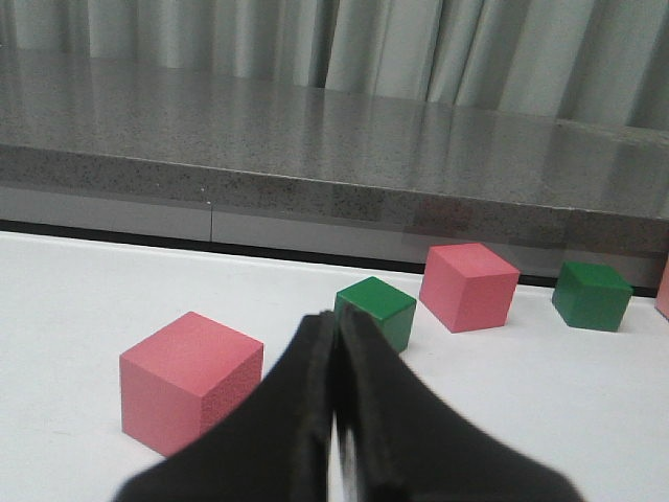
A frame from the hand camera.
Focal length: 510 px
If the pink cube at pixel 195,368 tows the green cube at pixel 391,307 behind it, which way is the pair heading in the image, right or left?

left

If the pink cube at pixel 195,368 were slid straight up to the top edge of the photo, would it still be in the right half?

no

Were the green cube at pixel 391,307 dragged directly toward the gripper, would it drift right or left in this view?

left

